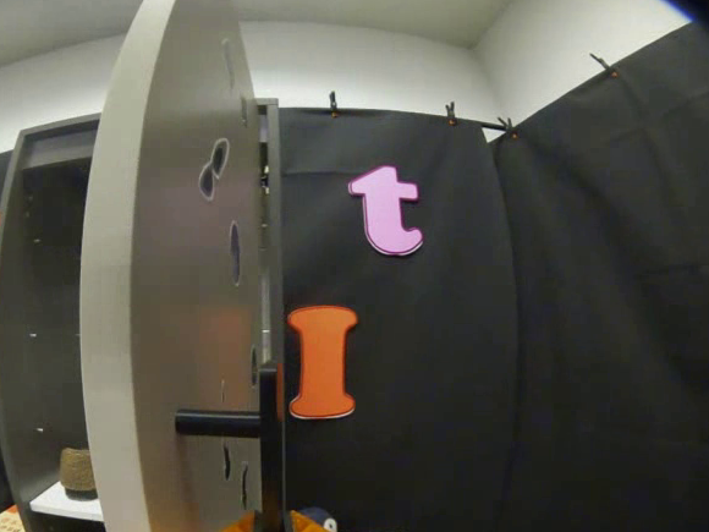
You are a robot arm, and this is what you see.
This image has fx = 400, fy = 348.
the surface at <298, 447> depth estimate:
785 millimeters.
the surface at <468, 377> camera distance:
859 millimeters.
the surface at <345, 140> vs the surface at <439, 481> farther:
The surface at <345, 140>.
camera-to-surface at <466, 470> distance:
802 millimeters.
the surface at <449, 488> distance from viewpoint:
787 millimeters.
camera depth of the surface at <6, 140>:
908 millimeters.
straight-line distance the surface at <345, 140> to the surface at <439, 481>:
968 millimeters.
